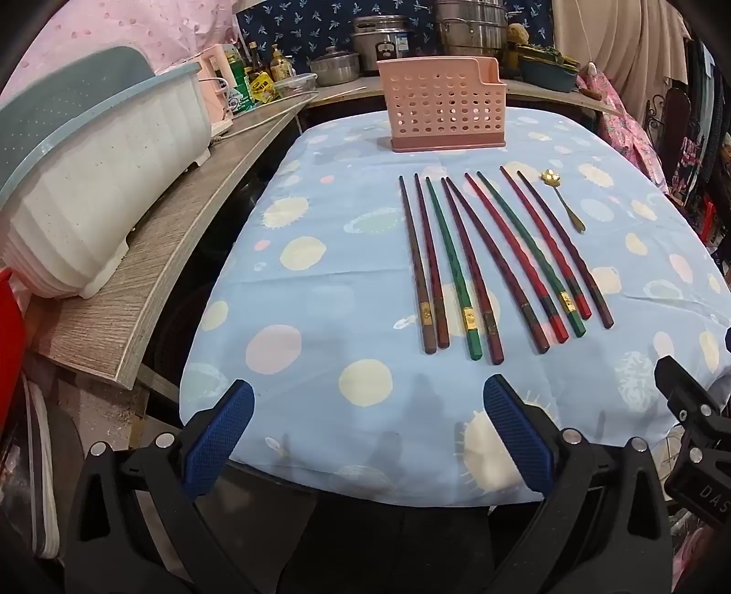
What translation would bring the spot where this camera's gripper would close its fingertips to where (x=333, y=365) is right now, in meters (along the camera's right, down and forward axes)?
(-0.023, 0.014, 0.063)

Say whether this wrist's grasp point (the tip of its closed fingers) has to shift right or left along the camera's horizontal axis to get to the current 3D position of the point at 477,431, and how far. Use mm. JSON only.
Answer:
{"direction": "right", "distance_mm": 68}

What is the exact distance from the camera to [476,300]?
0.678 feet

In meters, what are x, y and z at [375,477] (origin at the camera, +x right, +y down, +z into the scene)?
(0.005, 0.109, 0.144)

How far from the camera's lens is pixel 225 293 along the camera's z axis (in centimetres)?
26.1

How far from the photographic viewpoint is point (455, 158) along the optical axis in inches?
13.74

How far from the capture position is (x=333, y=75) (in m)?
0.758

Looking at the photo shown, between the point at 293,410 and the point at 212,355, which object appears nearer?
the point at 293,410

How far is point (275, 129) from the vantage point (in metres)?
0.423

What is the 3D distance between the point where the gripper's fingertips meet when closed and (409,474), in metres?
0.076

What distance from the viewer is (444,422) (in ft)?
0.510

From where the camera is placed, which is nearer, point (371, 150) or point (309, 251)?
point (309, 251)

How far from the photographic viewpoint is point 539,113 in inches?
19.00

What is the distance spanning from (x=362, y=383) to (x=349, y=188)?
0.820 ft

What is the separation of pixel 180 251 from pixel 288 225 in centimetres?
13.1

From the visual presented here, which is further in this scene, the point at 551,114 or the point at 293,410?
the point at 551,114

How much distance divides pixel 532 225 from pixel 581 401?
0.180 m

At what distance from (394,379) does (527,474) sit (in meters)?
0.120

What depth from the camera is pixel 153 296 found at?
7.25 inches

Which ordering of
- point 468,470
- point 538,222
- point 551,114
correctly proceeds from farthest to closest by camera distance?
1. point 551,114
2. point 538,222
3. point 468,470

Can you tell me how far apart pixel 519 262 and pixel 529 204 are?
9.4cm

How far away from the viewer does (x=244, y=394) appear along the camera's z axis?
0.101 meters

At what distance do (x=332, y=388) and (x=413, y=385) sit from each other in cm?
5.4

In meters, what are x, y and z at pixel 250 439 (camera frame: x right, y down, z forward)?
(-0.082, 0.101, 0.167)

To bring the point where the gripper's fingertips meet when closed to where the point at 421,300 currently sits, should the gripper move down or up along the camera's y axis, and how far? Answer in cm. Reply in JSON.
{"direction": "up", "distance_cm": 3.1}

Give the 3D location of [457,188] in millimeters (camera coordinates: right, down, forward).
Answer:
(106, -125, 299)

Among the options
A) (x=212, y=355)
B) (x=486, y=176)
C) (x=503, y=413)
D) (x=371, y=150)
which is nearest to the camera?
(x=503, y=413)
